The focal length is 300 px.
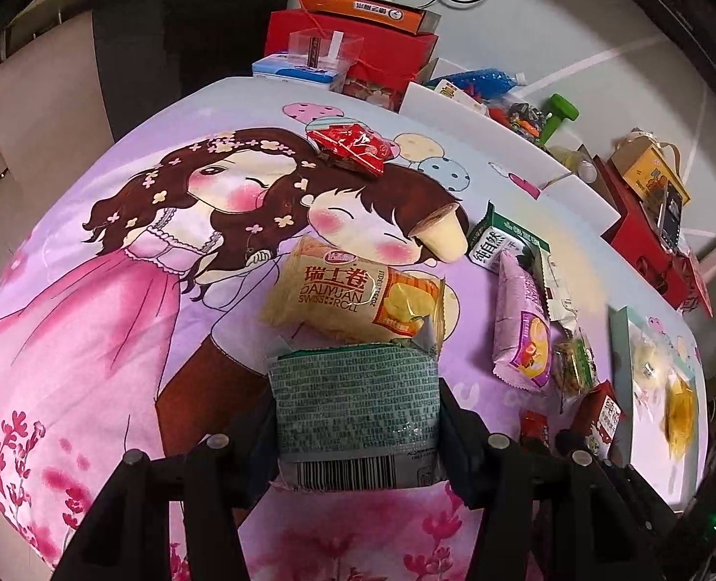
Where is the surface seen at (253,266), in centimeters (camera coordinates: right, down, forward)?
(-7.0, -1.7, 19.2)

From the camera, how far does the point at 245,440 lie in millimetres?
74

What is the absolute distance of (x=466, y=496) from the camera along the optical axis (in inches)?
2.50

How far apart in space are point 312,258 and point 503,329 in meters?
0.133

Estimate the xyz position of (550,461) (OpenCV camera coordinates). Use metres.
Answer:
(0.056, 0.049, 0.063)

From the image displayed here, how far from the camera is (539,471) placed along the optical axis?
61 millimetres

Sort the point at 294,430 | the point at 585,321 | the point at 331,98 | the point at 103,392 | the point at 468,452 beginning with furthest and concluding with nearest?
the point at 331,98 → the point at 585,321 → the point at 103,392 → the point at 294,430 → the point at 468,452

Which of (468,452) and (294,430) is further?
(294,430)

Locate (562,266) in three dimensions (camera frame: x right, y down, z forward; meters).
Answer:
(0.230, -0.030, 0.281)

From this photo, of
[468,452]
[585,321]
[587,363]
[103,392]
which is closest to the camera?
[468,452]

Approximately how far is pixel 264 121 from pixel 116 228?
0.183 metres

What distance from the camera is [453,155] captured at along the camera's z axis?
1.070 ft

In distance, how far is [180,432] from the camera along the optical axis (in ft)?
0.427

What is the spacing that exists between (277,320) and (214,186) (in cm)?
13.2

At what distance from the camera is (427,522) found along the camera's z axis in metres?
0.134

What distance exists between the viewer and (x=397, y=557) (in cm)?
11.9

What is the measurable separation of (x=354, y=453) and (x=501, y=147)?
1.465 ft

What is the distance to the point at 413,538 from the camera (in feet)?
0.416

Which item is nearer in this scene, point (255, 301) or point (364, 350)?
point (364, 350)

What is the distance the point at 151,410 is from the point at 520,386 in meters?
0.230

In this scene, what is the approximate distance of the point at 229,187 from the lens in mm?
210

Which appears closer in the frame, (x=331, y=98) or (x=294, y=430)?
(x=294, y=430)

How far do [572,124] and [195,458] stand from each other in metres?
0.850
